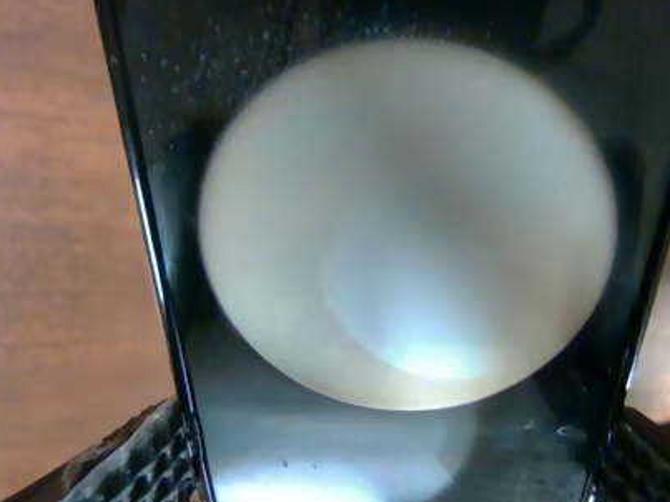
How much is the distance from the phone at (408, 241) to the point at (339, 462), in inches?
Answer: About 1.7 in.
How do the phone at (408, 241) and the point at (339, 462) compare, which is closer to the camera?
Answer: Going with the phone at (408, 241).
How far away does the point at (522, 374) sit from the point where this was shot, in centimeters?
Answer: Somewhere near 8.0 cm.
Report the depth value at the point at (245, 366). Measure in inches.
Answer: 3.4 in, roughly.
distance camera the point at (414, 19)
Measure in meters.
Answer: About 0.063 m from the camera.
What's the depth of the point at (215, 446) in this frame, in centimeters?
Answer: It's 9.4 cm away.
